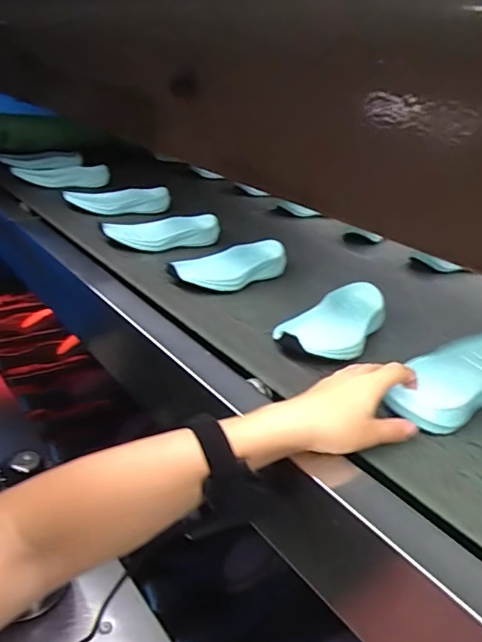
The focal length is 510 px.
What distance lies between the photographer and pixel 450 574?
32.1cm

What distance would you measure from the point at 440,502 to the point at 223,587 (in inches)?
21.40

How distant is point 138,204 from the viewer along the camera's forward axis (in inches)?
39.45

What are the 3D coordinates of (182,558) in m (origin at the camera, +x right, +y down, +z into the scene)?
(-0.097, 0.389, 0.835)

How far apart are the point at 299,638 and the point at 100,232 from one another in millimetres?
688

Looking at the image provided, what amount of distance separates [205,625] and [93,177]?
961 mm

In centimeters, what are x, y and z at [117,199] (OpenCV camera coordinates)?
(-24.3, -23.9, 100.4)

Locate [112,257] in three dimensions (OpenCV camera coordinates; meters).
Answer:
(-0.200, -0.099, 0.792)

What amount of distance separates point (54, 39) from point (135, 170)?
1.121 metres

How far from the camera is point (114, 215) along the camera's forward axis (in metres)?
0.970

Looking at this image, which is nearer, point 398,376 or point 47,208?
point 398,376

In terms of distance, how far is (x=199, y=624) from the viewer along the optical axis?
2.574 feet

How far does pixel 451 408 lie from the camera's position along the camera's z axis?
452 mm

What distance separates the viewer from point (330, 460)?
0.404 m

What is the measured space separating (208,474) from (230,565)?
0.552 meters

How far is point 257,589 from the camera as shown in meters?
0.791

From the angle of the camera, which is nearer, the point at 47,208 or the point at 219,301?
the point at 219,301

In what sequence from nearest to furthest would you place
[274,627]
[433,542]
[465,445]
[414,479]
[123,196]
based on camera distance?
1. [433,542]
2. [414,479]
3. [465,445]
4. [274,627]
5. [123,196]

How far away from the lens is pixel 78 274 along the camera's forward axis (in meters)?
0.703

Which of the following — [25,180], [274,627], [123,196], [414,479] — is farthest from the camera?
[25,180]

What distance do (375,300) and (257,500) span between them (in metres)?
0.338

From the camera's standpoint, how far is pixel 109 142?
4.171 ft

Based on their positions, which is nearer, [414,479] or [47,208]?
[414,479]
